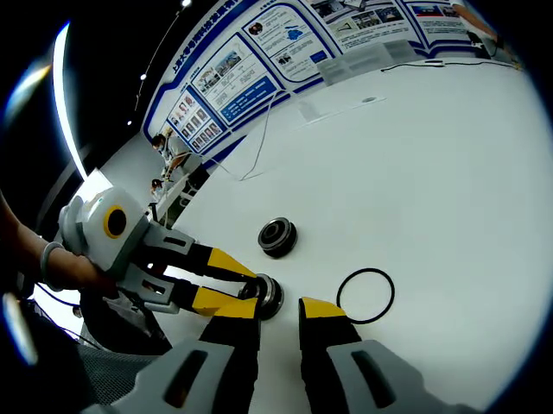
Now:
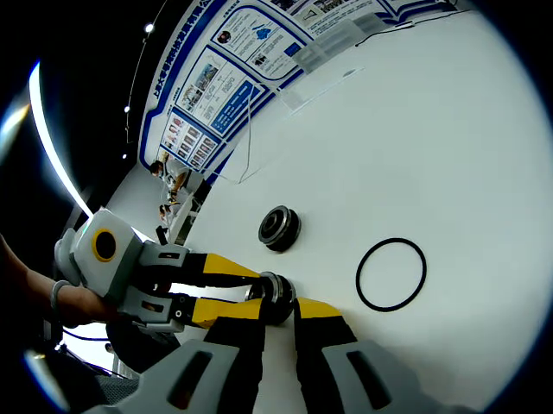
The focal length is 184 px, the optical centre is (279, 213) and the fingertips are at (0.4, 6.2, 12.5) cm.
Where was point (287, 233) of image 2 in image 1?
[285, 243]
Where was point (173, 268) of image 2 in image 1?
[177, 254]
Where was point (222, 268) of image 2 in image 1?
[225, 264]
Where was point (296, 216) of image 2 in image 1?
[295, 229]
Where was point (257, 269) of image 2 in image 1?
[254, 270]
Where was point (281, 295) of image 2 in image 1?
[273, 296]
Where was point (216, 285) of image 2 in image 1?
[214, 276]
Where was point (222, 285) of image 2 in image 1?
[220, 278]
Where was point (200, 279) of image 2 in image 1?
[202, 269]
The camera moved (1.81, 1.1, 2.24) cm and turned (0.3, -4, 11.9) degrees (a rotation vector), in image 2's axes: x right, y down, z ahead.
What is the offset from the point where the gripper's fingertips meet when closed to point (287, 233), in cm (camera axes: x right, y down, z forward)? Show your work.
In image 1: (285, 243)
Lens distortion: small
With the camera's turn undone = (285, 243) rotated by (-0.3, 4, -11.9) degrees = (304, 241)
Parallax in x = 304 − 287 = 17 px
Pixels from centre = 304 − 279 = 25 px
Depth = (focal length × move right − pixels from centre × move ahead) ÷ parallax = (184 × 1.81 − 25 × 2.24) ÷ 17 = (333.04 − 56) ÷ 17 = 277.04 ÷ 17 = 16.3 cm
Right of the camera = (x − centre x) × depth ÷ focal length = (287 − 279) × 16.3 ÷ 184 = 0.7 cm
Down from the camera = (y − centre y) × depth ÷ focal length = (233 − 213) × 16.3 ÷ 184 = 1.8 cm
Offset = (right, down, depth) − fingertips = (0.7, 1.8, 16.3) − (0.4, 6.2, 12.5) = (0.3, -4.4, 3.8) cm
Between the fingers? no
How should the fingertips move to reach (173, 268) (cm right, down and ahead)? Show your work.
In image 1: (177, 254)
Lens distortion: too large to triangulate
Depth ≈ 13.6 cm
Right of the camera ≈ -9.3 cm
Down from the camera ≈ 4.8 cm
Offset = (right, down, depth) − fingertips = (-9.3, 4.8, 13.6) − (0.4, 6.2, 12.5) = (-9.7, -1.4, 1.1) cm
Between the fingers? no
